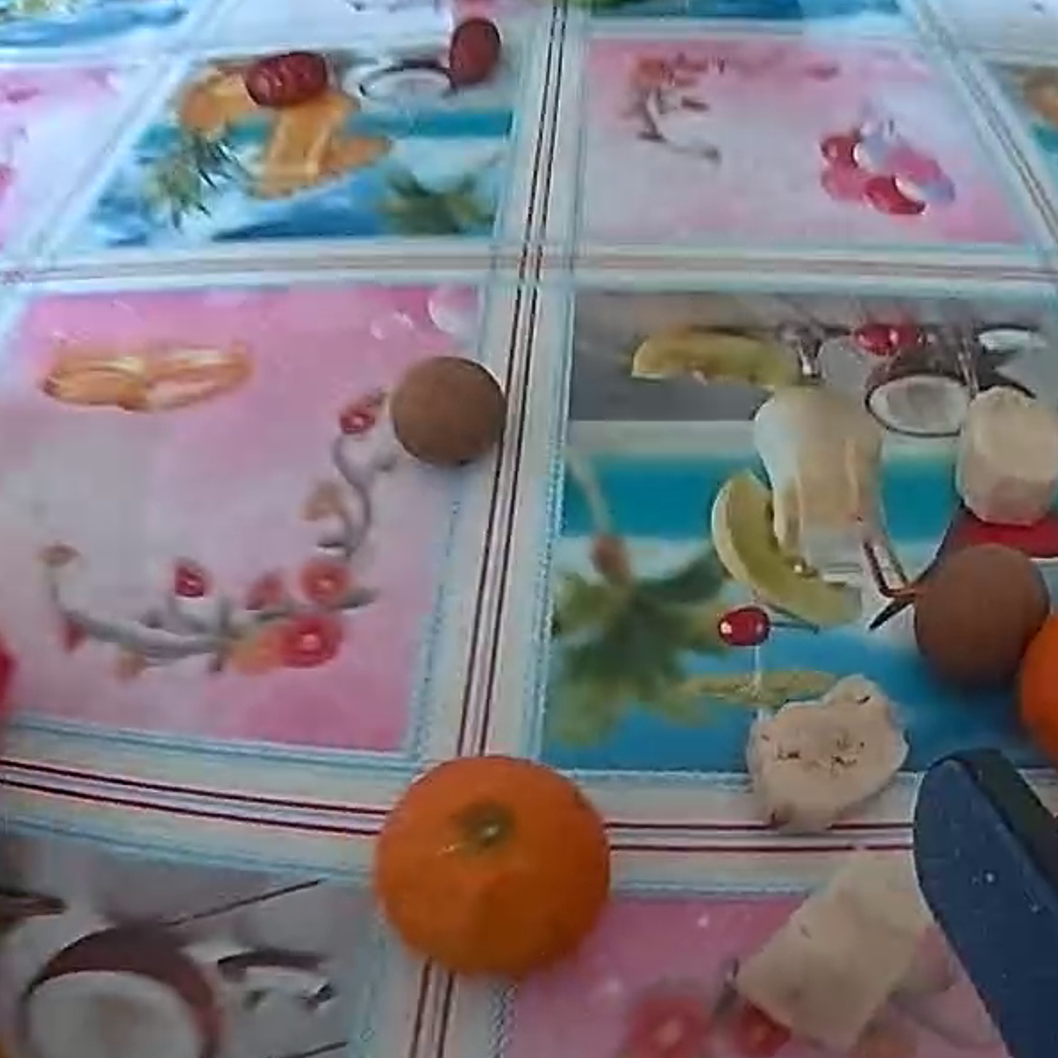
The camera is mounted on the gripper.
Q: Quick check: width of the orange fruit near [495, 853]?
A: 3.1 centimeters
